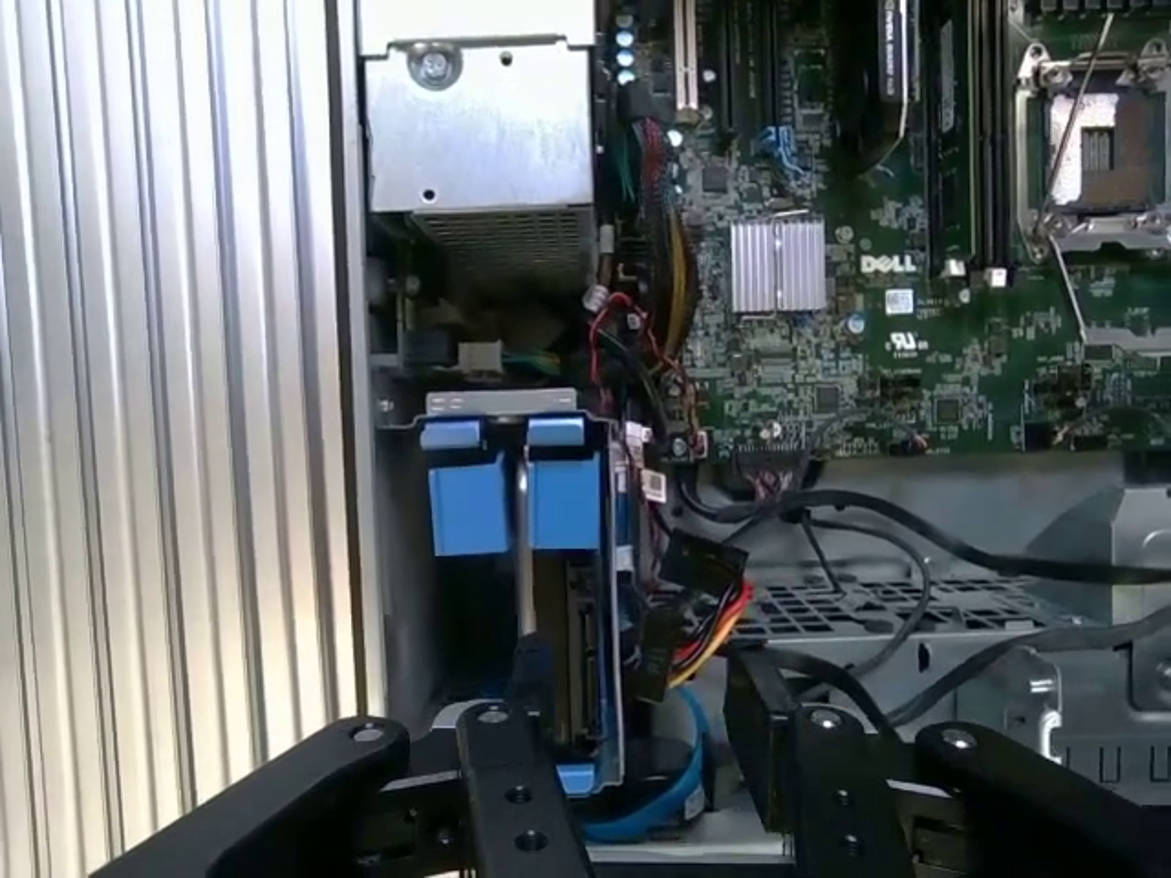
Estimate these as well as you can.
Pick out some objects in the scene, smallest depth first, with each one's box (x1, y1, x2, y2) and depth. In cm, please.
blue cable: [582, 688, 710, 843]; 21.7 cm
black cable: [889, 607, 1171, 726]; 23.5 cm
black cable: [765, 646, 902, 744]; 26.6 cm
black cable: [596, 331, 670, 439]; 27.2 cm
black cable: [809, 519, 933, 679]; 27.3 cm
green computer motherboard: [675, 0, 1171, 461]; 33.0 cm
blue cable: [756, 124, 807, 179]; 33.2 cm
silver heat sink: [730, 216, 829, 316]; 34.0 cm
metal CPU socket: [1015, 40, 1171, 254]; 34.3 cm
black cable: [794, 408, 922, 487]; 35.0 cm

